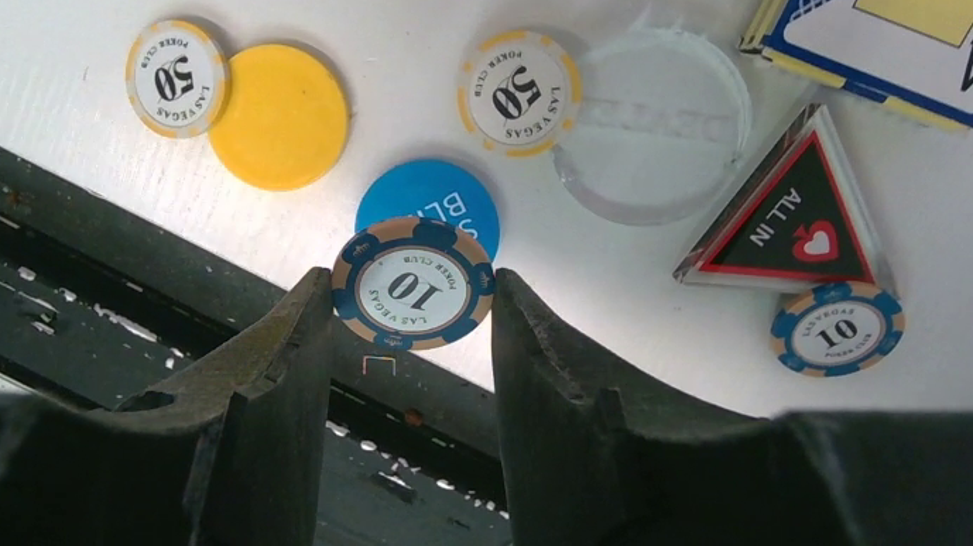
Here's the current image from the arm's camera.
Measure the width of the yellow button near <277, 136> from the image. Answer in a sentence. Edge to edge, the yellow button near <277, 136> spans 1.7 in.
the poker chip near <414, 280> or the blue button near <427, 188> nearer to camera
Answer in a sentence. Comparing the poker chip near <414, 280> with the blue button near <427, 188>, the nearer to the camera is the poker chip.
